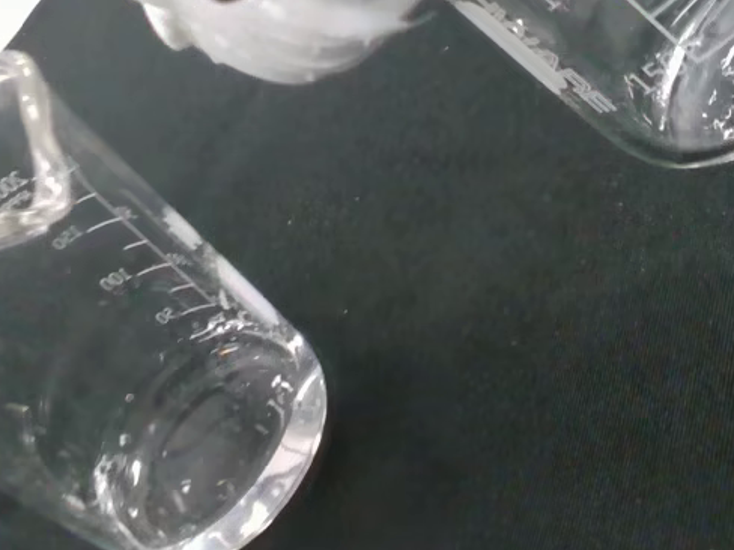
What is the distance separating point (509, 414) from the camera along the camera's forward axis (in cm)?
18.8

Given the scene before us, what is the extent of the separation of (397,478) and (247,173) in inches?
5.55

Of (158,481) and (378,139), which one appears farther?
(378,139)

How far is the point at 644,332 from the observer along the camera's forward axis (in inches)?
7.20

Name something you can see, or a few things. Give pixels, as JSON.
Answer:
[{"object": "held beaker", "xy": [676, 24]}]

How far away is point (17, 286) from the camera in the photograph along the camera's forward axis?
0.514 feet

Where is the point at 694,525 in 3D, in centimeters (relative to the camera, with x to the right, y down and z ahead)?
(5.4, 4.1, 15.5)

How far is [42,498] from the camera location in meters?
0.184

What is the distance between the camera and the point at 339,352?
22.5 cm

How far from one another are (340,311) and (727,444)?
0.337ft

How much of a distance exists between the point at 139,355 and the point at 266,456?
3.8 cm

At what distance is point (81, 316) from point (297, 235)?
102 millimetres

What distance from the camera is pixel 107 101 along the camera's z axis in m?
0.401

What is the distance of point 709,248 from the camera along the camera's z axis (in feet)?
0.614

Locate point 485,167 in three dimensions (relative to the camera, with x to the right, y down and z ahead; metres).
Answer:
(0.031, -0.028, 0.240)

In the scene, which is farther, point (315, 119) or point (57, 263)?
point (315, 119)

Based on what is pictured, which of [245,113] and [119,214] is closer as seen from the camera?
[119,214]

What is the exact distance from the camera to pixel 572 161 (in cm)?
22.4
